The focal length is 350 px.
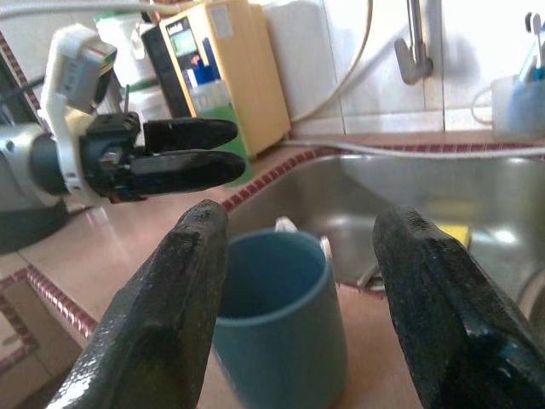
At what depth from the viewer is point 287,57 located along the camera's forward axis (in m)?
0.696

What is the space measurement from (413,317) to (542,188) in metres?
0.457

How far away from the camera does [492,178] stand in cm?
46.8

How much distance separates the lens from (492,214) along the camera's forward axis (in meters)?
0.491

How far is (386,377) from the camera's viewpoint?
0.706 ft

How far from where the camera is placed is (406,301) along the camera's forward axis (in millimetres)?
78

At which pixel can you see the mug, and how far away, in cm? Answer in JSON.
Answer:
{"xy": [281, 314], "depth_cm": 16.0}

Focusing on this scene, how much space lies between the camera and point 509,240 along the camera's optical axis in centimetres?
47.9

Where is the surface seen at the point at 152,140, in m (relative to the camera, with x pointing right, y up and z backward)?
(-0.097, 0.049, -0.271)

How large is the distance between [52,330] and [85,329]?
9.90 inches

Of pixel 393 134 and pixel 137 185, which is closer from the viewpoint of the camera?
pixel 137 185

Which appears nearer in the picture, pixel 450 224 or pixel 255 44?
pixel 450 224

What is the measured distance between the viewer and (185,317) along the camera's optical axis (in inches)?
2.38

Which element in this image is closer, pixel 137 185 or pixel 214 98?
pixel 137 185

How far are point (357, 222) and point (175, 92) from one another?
449mm

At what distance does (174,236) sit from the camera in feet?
0.249

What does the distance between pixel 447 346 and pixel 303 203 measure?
1.928 ft

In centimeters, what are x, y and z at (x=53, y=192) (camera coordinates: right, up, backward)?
(-15.4, 0.6, -23.8)
